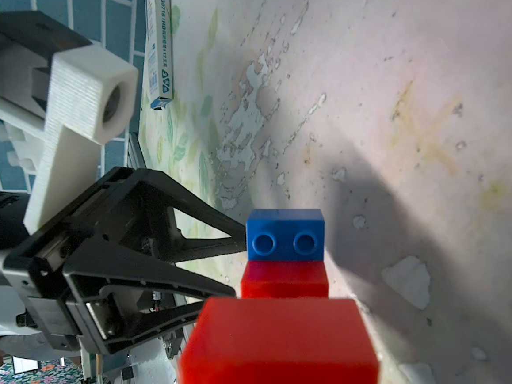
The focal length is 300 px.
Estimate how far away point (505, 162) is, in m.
0.086
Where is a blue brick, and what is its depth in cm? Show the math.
Location: (296, 234)
Edge pixels: (246, 235), (324, 235)
Apparent size = 324 - 246 = 78 px
True size ≈ 3.0 cm
Depth = focal length × true size / apparent size = 300 × 3.0 / 78 = 11.5 cm
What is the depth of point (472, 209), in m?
0.093
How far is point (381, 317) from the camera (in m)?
0.123
